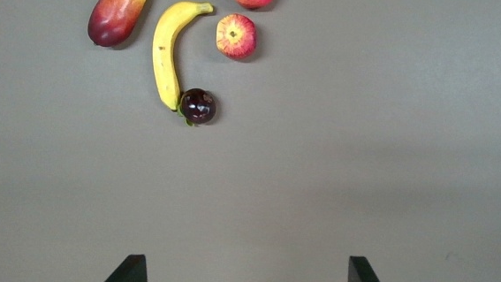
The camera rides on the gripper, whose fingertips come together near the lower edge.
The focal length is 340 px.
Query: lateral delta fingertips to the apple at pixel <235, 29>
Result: My estimate is 43 millimeters left.
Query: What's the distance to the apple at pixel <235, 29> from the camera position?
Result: Approximately 535 millimeters.
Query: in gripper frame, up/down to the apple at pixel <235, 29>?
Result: 208 millimeters up in the wrist view.
